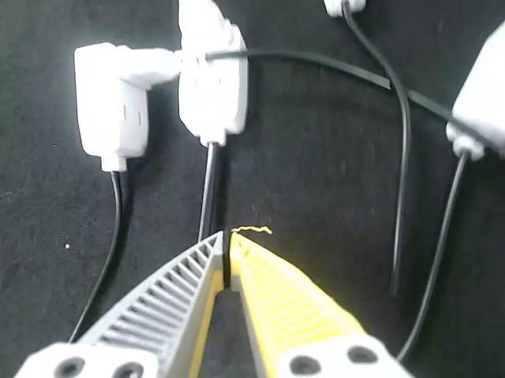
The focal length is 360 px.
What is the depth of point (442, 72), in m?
0.168
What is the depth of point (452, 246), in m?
0.145
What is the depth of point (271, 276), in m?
0.104
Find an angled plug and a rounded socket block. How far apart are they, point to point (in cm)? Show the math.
Angled plug: at (111, 106), depth ≈ 16.6 cm
Rounded socket block: at (212, 79), depth ≈ 16.7 cm
Gap across the image ≈ 4.8 cm
Depth gap = 16.7 - 16.6 = 0.1 cm
Distance = √(gap across the image² + depth gap²) = √(4.8² + 0.1²) = 4.8 cm
